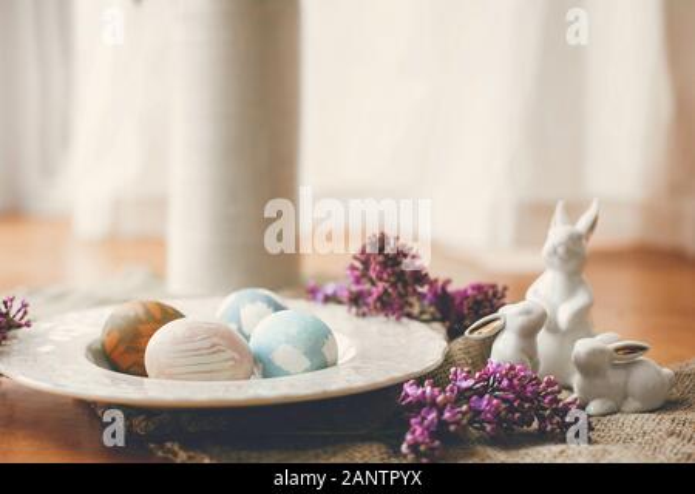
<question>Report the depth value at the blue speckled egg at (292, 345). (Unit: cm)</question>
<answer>80.9 centimetres</answer>
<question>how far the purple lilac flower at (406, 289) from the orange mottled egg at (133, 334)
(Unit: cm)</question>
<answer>18.8 centimetres</answer>
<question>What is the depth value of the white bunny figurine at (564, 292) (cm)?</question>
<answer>84.9 centimetres</answer>
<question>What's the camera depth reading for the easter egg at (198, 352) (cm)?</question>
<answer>78.1 centimetres</answer>
